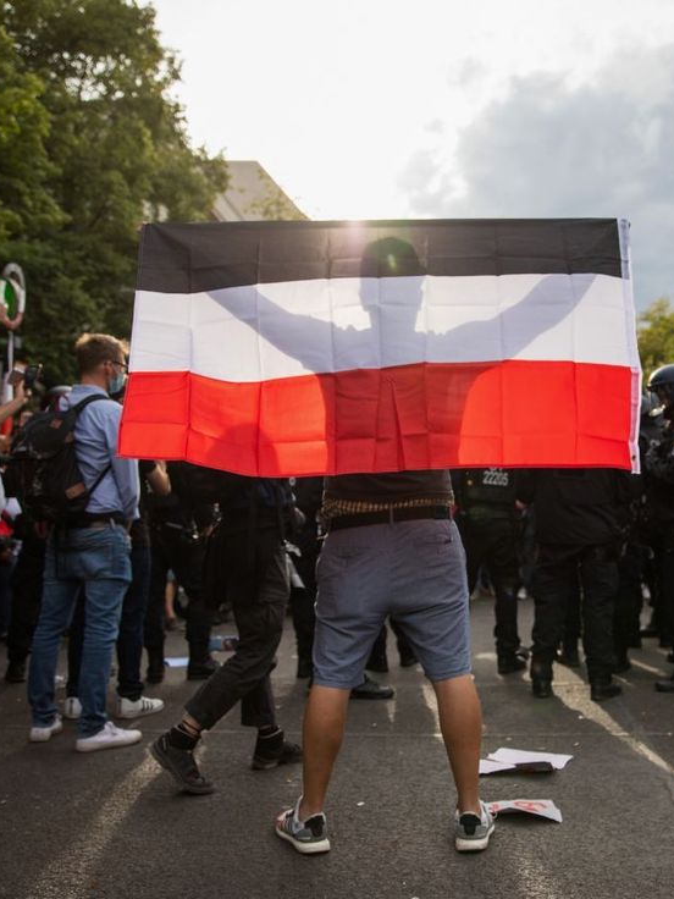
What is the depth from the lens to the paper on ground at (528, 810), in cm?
377.5
